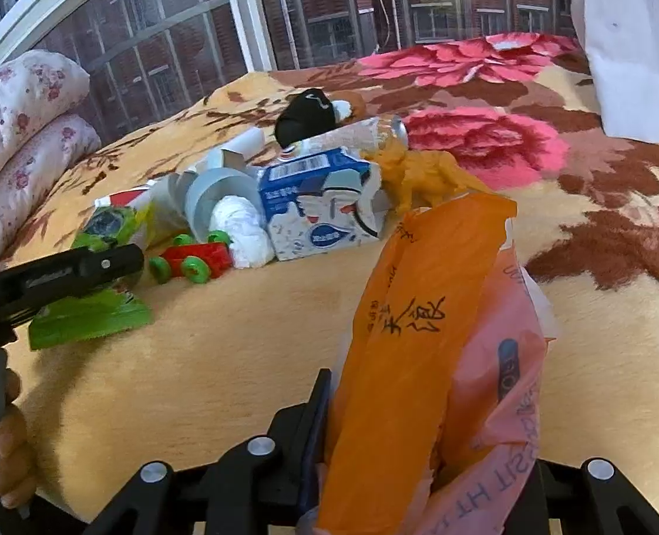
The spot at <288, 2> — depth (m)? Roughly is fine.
0.62 m.

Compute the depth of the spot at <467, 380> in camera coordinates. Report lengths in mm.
65 mm.

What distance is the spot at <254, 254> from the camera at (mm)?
229 mm.

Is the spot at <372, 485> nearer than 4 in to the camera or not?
Yes.

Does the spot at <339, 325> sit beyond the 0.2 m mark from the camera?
No.

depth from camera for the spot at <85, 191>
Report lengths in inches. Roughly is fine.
19 in.

